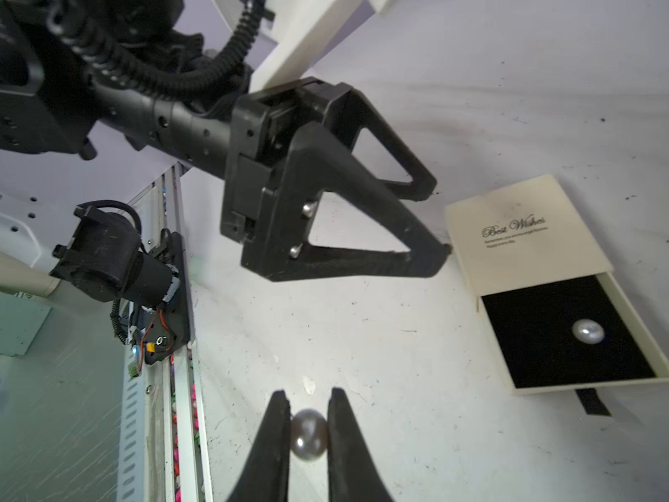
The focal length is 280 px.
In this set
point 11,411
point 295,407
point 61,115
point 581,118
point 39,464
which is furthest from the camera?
point 11,411

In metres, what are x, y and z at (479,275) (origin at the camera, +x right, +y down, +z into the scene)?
(0.106, 0.017, 0.223)

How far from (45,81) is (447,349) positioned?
30.4 centimetres

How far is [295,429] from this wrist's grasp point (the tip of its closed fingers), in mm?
9

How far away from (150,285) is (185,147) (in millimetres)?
284

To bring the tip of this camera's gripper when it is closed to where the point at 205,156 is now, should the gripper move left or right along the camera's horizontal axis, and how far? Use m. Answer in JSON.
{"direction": "left", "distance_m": 0.062}

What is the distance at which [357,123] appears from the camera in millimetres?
188

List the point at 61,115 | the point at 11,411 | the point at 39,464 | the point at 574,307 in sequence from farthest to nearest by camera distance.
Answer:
1. the point at 11,411
2. the point at 39,464
3. the point at 574,307
4. the point at 61,115

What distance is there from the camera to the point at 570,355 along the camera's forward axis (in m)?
0.194

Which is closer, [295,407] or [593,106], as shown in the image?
[295,407]

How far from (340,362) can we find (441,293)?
110 mm

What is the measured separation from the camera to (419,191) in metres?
0.204

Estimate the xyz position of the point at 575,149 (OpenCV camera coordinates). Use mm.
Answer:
(216, -86, 278)

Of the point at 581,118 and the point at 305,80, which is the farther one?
the point at 581,118

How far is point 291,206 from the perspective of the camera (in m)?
0.115

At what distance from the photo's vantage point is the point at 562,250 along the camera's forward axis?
0.694 feet

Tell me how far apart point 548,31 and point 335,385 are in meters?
0.442

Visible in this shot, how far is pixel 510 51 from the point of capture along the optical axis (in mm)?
362

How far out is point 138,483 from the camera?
0.931 ft

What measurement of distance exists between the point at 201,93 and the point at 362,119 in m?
0.101

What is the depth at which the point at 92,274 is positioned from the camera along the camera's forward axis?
0.294 m

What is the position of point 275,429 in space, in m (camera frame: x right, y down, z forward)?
(-0.016, 0.045, 0.075)

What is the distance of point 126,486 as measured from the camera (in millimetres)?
287

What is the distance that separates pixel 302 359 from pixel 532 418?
0.182 m

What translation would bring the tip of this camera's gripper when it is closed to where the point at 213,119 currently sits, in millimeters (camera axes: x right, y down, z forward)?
(-53, -113, 43)

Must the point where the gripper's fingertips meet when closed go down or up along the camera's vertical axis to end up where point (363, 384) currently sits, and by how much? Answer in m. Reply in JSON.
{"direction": "down", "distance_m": 0.059}
